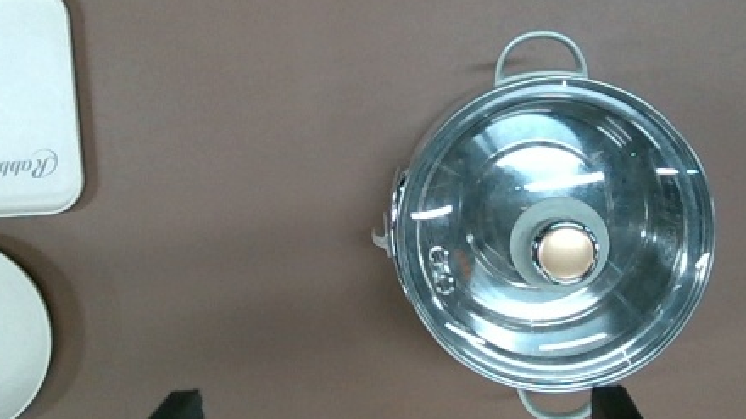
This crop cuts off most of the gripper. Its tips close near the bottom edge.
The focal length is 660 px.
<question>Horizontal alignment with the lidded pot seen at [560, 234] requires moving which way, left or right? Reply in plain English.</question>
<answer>Hmm, right.</answer>
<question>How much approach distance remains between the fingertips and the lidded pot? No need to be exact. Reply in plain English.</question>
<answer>About 281mm.</answer>
